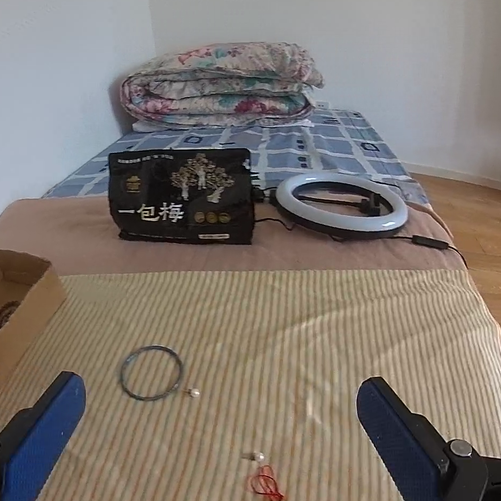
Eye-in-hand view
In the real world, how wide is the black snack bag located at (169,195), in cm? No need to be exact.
~15cm

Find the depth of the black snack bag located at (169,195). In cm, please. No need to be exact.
~50cm

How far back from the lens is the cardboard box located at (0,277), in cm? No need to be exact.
~48cm

